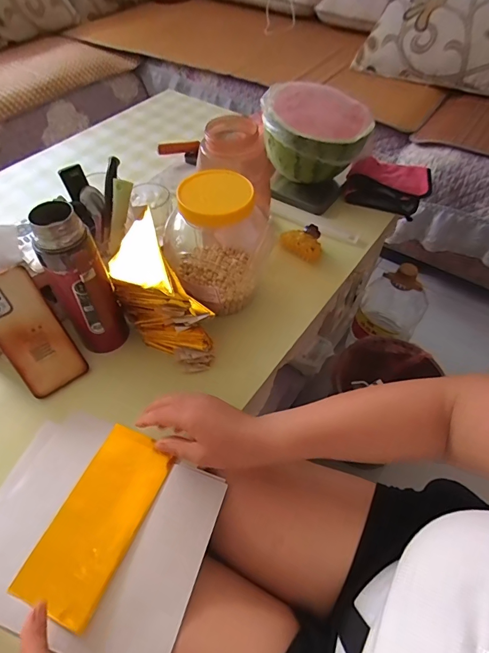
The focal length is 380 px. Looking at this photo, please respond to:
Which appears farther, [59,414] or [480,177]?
[480,177]

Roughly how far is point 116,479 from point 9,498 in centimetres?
11.8

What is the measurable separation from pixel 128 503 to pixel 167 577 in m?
0.090

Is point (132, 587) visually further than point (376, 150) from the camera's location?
No

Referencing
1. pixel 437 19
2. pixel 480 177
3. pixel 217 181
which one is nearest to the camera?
pixel 217 181

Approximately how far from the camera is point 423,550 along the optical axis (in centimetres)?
31.2

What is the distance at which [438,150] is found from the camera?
1050 millimetres

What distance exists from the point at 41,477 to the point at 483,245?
1.203 m

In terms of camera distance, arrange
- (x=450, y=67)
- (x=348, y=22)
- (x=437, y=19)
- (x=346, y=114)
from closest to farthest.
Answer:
(x=346, y=114) < (x=437, y=19) < (x=450, y=67) < (x=348, y=22)

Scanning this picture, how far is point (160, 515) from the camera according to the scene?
1.343 ft

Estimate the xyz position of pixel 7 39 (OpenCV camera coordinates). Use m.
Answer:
(-0.880, -1.066, 1.427)

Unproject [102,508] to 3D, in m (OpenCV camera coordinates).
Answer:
(-0.157, 0.201, 0.425)

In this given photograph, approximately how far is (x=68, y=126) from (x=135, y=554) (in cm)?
141.4

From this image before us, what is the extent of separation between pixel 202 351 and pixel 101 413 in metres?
0.164

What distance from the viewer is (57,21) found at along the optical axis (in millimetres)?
1546

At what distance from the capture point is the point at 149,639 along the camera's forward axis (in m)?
0.358

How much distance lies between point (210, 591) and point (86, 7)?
2.166 m

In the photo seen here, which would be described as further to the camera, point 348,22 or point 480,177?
point 348,22

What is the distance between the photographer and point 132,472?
451mm

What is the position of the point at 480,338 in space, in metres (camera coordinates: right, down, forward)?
(0.779, 0.040, 1.267)

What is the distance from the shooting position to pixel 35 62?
137.9 centimetres

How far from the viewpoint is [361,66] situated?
133.6 centimetres

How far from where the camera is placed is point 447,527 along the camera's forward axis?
0.317 meters
